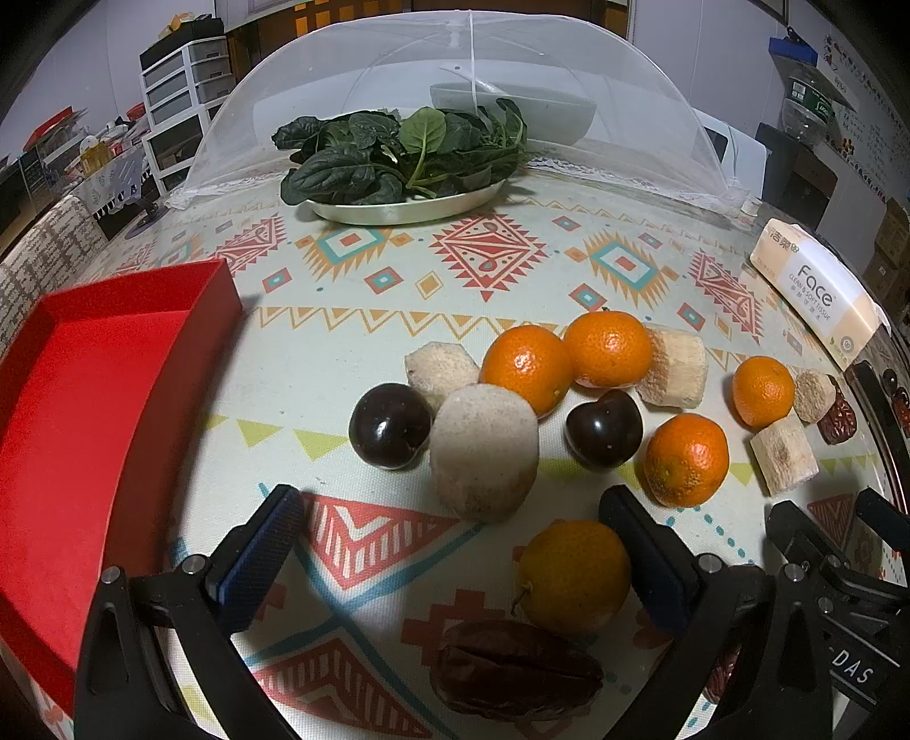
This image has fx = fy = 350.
Q: Reading the image from its top edge downward, does the dark brown wrinkled date @ (494, 669) come after the dark glossy plum @ (390, 425)?
A: Yes
Q: If the photo is revealed on screen with an upward wipe, which of the dark glossy plum @ (390, 425) or the dark brown wrinkled date @ (494, 669) shows up first?
A: The dark brown wrinkled date
